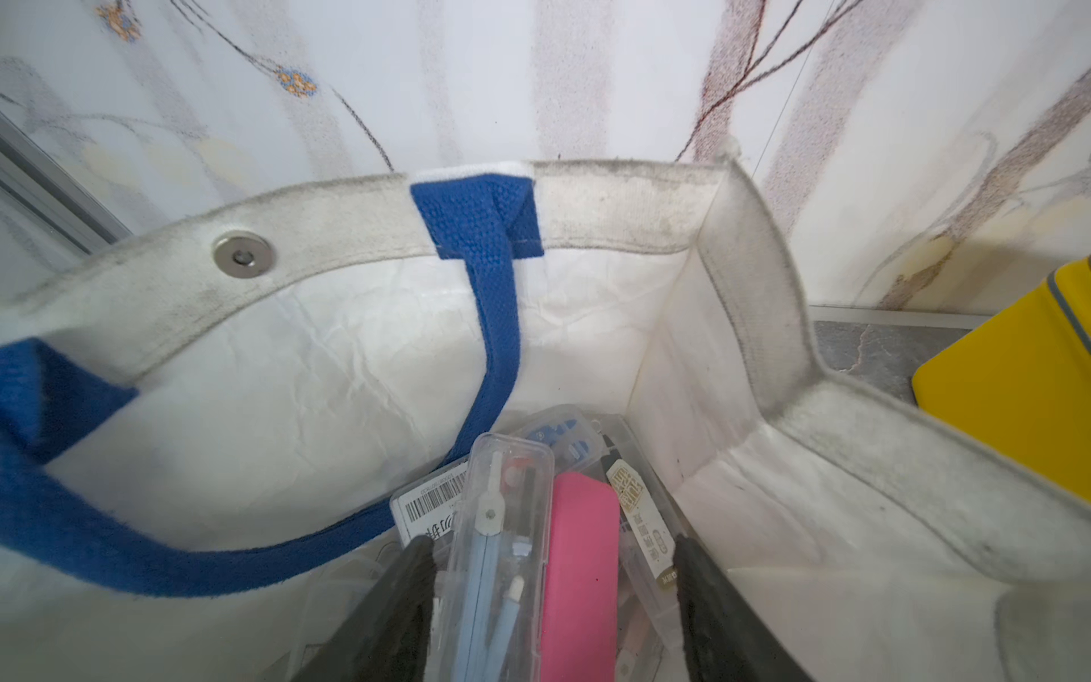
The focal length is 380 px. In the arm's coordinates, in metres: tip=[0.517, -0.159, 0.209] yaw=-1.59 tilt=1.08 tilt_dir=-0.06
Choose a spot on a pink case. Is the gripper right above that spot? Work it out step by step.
Pink case: pixel (581, 569)
Going straight down, the gripper lands at: (538, 585)
Error right in the picture ≈ 0.022 m
Error up in the picture ≈ 0.006 m
Picture right, in the arm's axes = (cos(yaw), sin(yaw)) = (cos(-1.59), sin(-1.59)) = (-0.019, -1.000)
Picture up, in the arm's axes = (-sin(yaw), cos(yaw)) = (1.000, -0.019)
Move = error right × picture right + error up × picture up = 0.022 × (-0.019, -1.000) + 0.006 × (1.000, -0.019) = (0.006, -0.022) m
Goal = tip + move = (0.517, -0.159) + (0.006, -0.022) = (0.523, -0.181) m
Distance to move = √(0.006² + (-0.022)²) = 0.023 m
Lined up (within 0.02 m)? 0.023 ≥ 0.02, so no
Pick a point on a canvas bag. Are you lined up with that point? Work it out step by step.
Canvas bag: pixel (316, 375)
Going straight down, the gripper lands at: (538, 585)
Error right in the picture ≈ -0.094 m
Error up in the picture ≈ 0.063 m
Picture right, in the arm's axes = (cos(yaw), sin(yaw)) = (cos(-1.59), sin(-1.59)) = (-0.019, -1.000)
Picture up, in the arm's axes = (-sin(yaw), cos(yaw)) = (1.000, -0.019)
Move = error right × picture right + error up × picture up = -0.094 × (-0.019, -1.000) + 0.063 × (1.000, -0.019) = (0.065, 0.093) m
Goal = tip + move = (0.517, -0.159) + (0.065, 0.093) = (0.582, -0.066) m
Distance to move = √(0.065² + 0.093²) = 0.113 m
Lined up (within 0.02 m)? 0.113 ≥ 0.02, so no
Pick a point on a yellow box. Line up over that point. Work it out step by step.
Yellow box: pixel (1006, 385)
Going straight down, the gripper lands at: (538, 585)
Error right in the picture ≈ 0.323 m
Error up in the picture ≈ 0.112 m
Picture right, in the arm's axes = (cos(yaw), sin(yaw)) = (cos(-1.59), sin(-1.59)) = (-0.019, -1.000)
Picture up, in the arm's axes = (-sin(yaw), cos(yaw)) = (1.000, -0.019)
Move = error right × picture right + error up × picture up = 0.323 × (-0.019, -1.000) + 0.112 × (1.000, -0.019) = (0.106, -0.325) m
Goal = tip + move = (0.517, -0.159) + (0.106, -0.325) = (0.623, -0.484) m
Distance to move = √(0.106² + (-0.325)²) = 0.342 m
Already lined up (within 0.02 m)? 0.342 ≥ 0.02, so no
